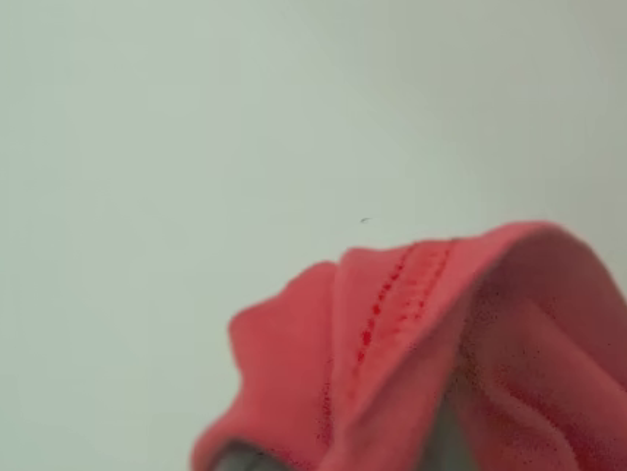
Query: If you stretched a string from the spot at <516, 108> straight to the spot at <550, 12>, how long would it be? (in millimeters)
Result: 67 mm
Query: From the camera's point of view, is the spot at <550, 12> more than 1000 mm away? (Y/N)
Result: N
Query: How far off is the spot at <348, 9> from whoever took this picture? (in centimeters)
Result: 44.9 cm
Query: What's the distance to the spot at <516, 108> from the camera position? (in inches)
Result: 17.7 in
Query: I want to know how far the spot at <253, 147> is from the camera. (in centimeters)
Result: 44.0 cm
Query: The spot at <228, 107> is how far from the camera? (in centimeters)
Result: 44.2 cm
